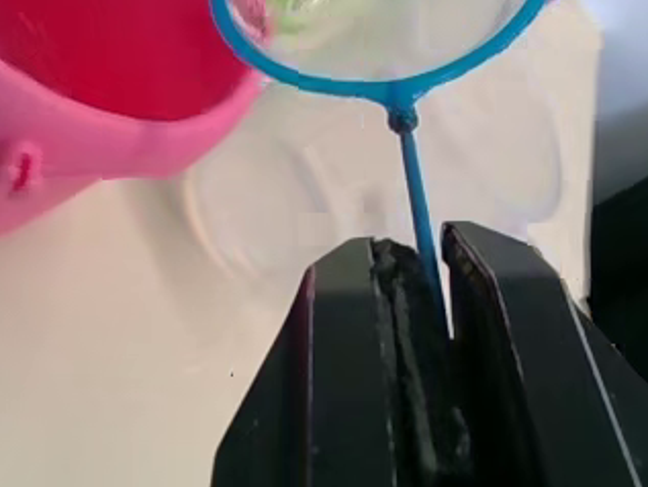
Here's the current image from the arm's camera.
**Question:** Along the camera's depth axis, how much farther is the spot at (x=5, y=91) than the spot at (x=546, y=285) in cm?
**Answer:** The spot at (x=5, y=91) sits 8.8 centimetres further back.

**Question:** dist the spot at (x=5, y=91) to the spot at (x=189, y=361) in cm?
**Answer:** I'd say 14.8 centimetres.

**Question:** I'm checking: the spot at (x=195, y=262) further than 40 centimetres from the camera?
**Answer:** No.

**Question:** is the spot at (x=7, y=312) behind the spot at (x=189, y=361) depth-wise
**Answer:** No.

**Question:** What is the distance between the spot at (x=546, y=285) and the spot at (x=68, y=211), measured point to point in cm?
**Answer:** My estimate is 22.1 centimetres.

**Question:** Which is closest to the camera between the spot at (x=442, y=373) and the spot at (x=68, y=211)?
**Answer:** It's the spot at (x=442, y=373).

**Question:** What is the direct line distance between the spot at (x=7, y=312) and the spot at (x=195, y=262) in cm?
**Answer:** Straight line: 7.7 centimetres.

